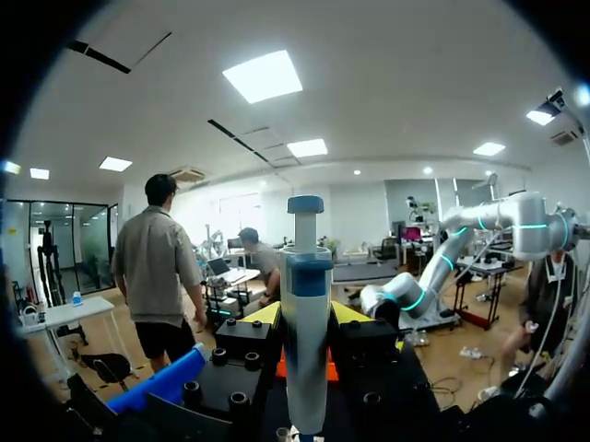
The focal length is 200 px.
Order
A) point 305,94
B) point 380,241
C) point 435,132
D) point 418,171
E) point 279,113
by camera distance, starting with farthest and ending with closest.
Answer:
1. point 380,241
2. point 418,171
3. point 435,132
4. point 279,113
5. point 305,94

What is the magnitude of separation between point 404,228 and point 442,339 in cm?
373.9

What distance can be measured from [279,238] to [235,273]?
3175 millimetres

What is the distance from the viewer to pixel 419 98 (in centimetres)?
158.7

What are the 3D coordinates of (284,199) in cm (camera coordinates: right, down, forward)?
(-56.6, -87.8, 547.2)

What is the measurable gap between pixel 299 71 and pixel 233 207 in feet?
15.91

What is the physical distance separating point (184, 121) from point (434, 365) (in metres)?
3.67

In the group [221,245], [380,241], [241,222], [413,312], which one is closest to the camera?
[413,312]

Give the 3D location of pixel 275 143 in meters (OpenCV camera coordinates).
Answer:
(-0.464, -1.383, 2.862)

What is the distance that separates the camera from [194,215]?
4854 millimetres

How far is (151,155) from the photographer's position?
2287mm

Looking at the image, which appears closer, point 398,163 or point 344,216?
point 398,163

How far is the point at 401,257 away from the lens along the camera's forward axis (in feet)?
14.99

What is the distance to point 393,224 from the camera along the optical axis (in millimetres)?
5047

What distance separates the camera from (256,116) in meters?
2.05

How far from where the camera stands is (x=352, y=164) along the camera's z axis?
12.421ft

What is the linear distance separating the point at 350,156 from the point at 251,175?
7.138 feet

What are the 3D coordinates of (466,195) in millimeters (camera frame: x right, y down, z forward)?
(5004, -1075, 4433)

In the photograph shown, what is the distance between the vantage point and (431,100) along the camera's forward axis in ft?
5.10

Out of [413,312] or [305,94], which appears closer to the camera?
[413,312]

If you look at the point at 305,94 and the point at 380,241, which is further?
the point at 380,241

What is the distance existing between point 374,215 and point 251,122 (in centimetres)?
406.2

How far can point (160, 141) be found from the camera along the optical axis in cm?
201.2
